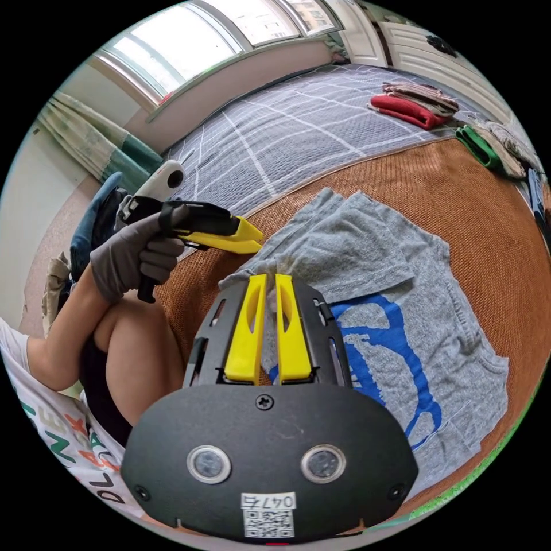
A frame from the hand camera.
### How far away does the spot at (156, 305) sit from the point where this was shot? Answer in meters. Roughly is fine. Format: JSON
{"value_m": 0.28}

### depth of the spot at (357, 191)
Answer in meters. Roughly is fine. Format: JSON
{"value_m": 0.21}

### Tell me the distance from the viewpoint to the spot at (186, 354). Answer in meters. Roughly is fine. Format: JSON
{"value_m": 0.26}

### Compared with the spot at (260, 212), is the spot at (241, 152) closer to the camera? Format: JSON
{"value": false}

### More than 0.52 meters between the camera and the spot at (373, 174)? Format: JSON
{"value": false}

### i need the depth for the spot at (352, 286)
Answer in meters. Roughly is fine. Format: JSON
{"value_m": 0.19}

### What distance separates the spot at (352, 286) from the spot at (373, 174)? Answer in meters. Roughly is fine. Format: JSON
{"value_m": 0.23}

